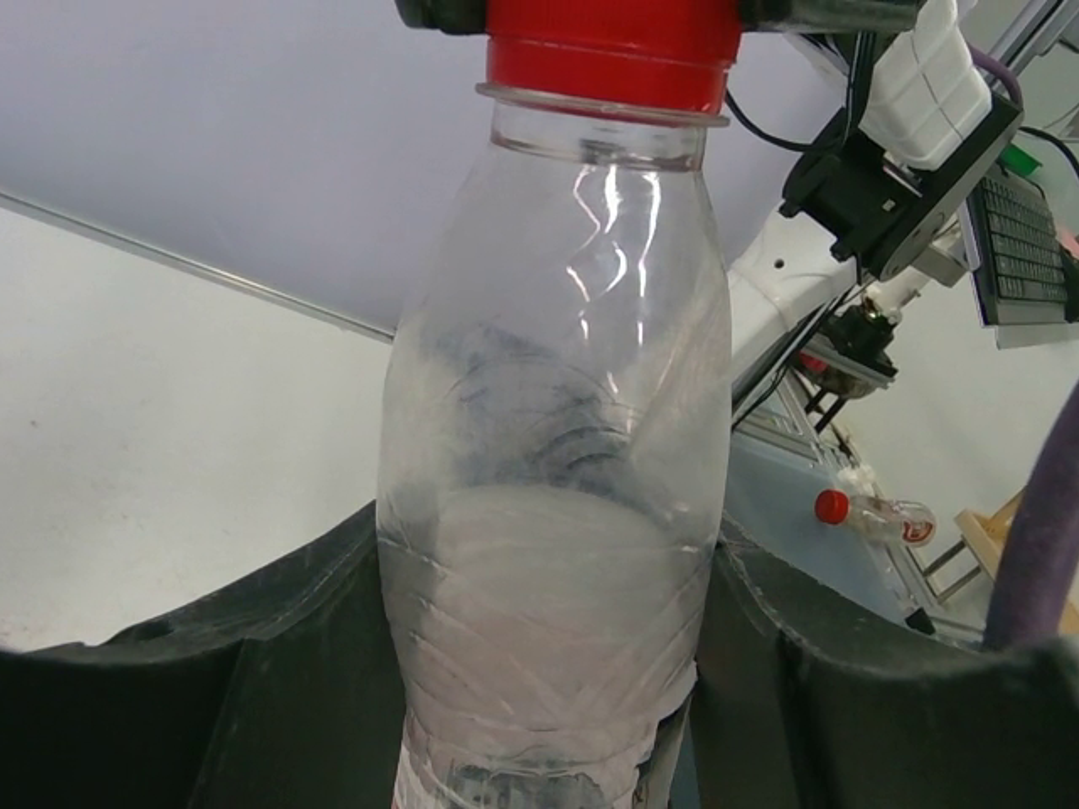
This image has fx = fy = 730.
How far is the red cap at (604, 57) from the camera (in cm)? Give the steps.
Actual size ≈ 2.9 cm
Endpoints: (489, 57), (734, 57)
Apparent size = 734 - 489 = 245 px
Depth = focal length * actual size / apparent size = 730 * 2.9 / 245 = 8.6 cm
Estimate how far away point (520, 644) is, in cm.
9.8
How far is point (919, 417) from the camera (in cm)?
263.7
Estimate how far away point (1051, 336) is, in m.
0.723
